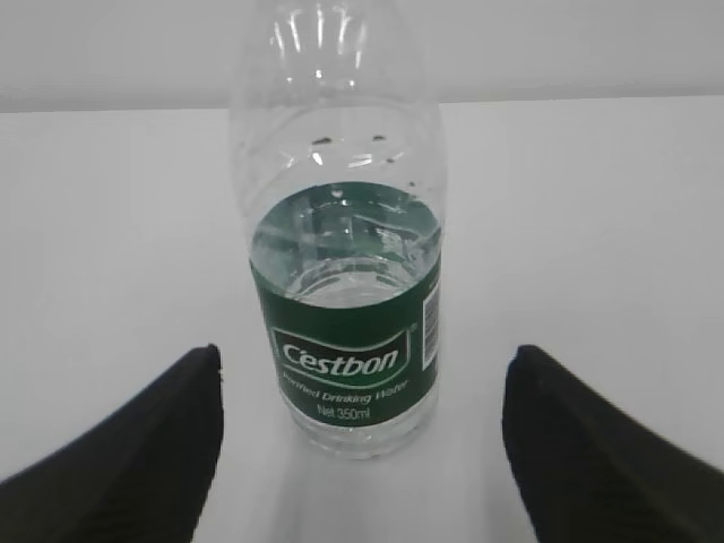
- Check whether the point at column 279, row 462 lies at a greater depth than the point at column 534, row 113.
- Nope.
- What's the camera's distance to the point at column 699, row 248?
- 27.0cm, roughly.
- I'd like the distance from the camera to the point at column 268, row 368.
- The camera is 23.1cm from the point at column 268, row 368.
